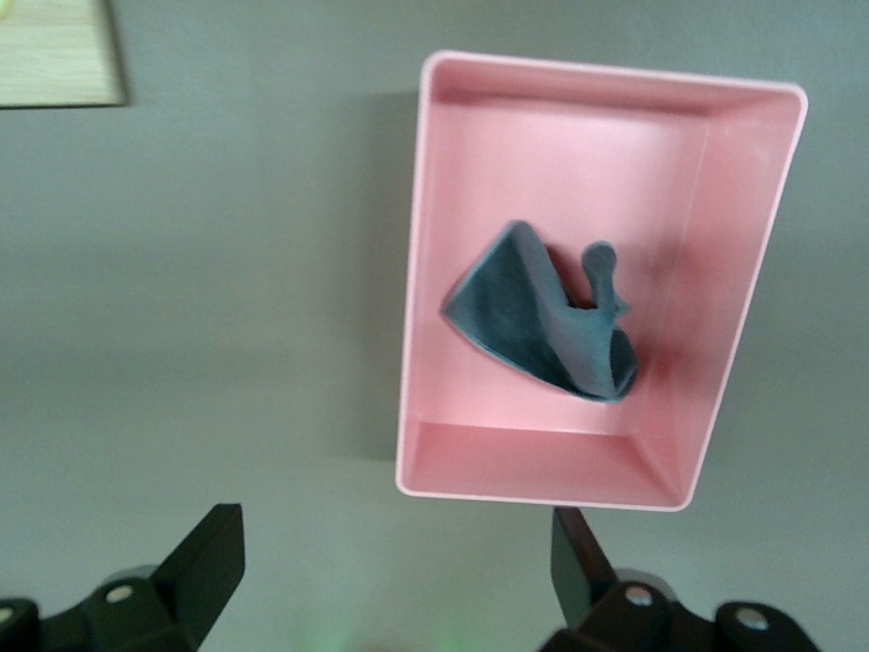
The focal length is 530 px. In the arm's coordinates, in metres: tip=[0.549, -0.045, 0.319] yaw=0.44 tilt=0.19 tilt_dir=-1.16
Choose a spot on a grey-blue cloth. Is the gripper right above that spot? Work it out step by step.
Grey-blue cloth: pixel (511, 306)
Where the gripper would land: (423, 286)
Offset right in the picture: about 0.078 m
Offset up in the picture: about -0.018 m
Picture right, in the arm's axes = (cos(yaw), sin(yaw)) = (cos(0.44), sin(0.44)) = (0.905, 0.426)
Picture up, in the arm's axes = (-sin(yaw), cos(yaw)) = (-0.426, 0.905)
Move = offset right * picture right + offset up * picture up = 0.078 * (0.905, 0.426) + (-0.018) * (-0.426, 0.905) = (0.078, 0.017) m
Goal = tip + move = (0.549, -0.045) + (0.078, 0.017) = (0.627, -0.028) m
Length of the move = sqrt(0.078^2 + 0.017^2) = 0.080 m
Lined up (within 0.02 m)? 0.080 >= 0.02, so no
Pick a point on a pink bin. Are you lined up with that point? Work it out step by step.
Pink bin: pixel (666, 166)
Where the gripper would land: (423, 286)
Offset right in the picture: about 0.203 m
Offset up in the picture: about 0.101 m
Picture right, in the arm's axes = (cos(yaw), sin(yaw)) = (cos(0.44), sin(0.44)) = (0.905, 0.426)
Picture up, in the arm's axes = (-sin(yaw), cos(yaw)) = (-0.426, 0.905)
Move = offset right * picture right + offset up * picture up = 0.203 * (0.905, 0.426) + 0.101 * (-0.426, 0.905) = (0.141, 0.178) m
Goal = tip + move = (0.549, -0.045) + (0.141, 0.178) = (0.690, 0.133) m
Length of the move = sqrt(0.141^2 + 0.178^2) = 0.227 m
Lined up (within 0.02 m)? 0.227 >= 0.02, so no
